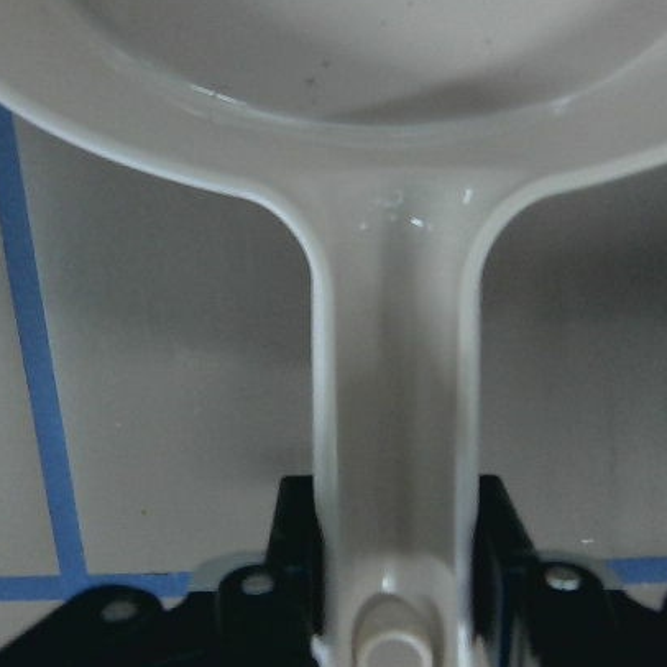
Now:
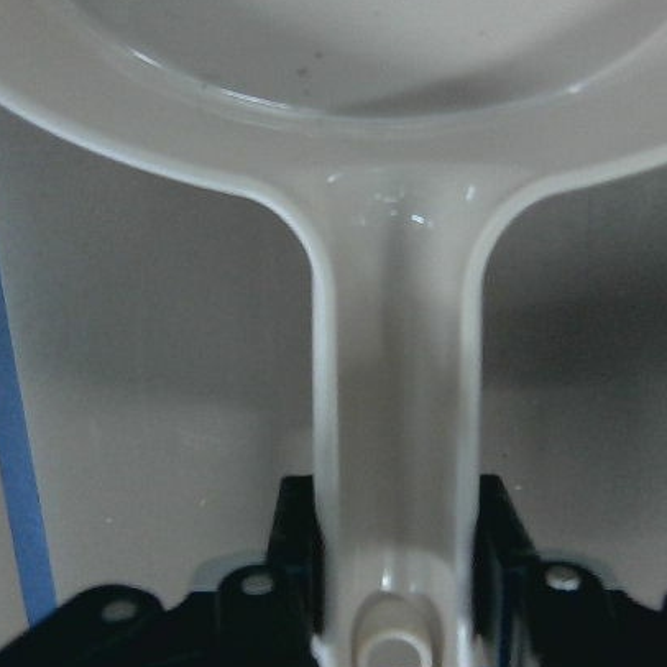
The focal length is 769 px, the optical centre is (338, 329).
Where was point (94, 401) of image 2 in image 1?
[108, 331]
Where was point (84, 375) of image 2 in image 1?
[100, 309]
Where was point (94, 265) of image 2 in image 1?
[108, 216]
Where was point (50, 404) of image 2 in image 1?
[72, 335]
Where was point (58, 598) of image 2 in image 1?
[79, 503]
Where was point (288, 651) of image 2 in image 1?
on the gripper
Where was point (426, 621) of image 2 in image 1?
moved
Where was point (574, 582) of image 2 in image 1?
on the gripper
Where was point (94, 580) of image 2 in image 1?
[109, 487]
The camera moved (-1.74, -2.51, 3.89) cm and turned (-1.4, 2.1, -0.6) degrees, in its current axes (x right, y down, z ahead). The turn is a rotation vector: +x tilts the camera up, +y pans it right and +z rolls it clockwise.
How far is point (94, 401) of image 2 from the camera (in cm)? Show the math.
Same point in image 1: (108, 331)
Lens distortion: small
Without the rotation = (108, 331) rotated by (1.4, -2.1, 0.6) degrees = (77, 310)
Shift in y = 310 − 401 = -91 px
Pixels from centre = 310 − 329 = -19 px
Depth = (focal length × move down − pixels from centre × move ahead) ÷ shift = (769 × (-2.51) − (-19) × 3.89) ÷ (-91) = (-1930.19 − (-73.91)) ÷ (-91) = -1856.28 ÷ (-91) = 20.4 cm
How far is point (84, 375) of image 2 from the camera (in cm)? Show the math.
Same point in image 1: (100, 309)
Lens distortion: small
Without the rotation = (100, 309) rotated by (1.4, -2.1, 0.6) degrees = (69, 287)
Shift in y = 287 − 375 = -88 px
Pixels from centre = 287 − 329 = -42 px
Depth = (focal length × move down − pixels from centre × move ahead) ÷ shift = (769 × (-2.51) − (-42) × 3.89) ÷ (-88) = (-1930.19 − (-163.38)) ÷ (-88) = -1766.81 ÷ (-88) = 20.1 cm
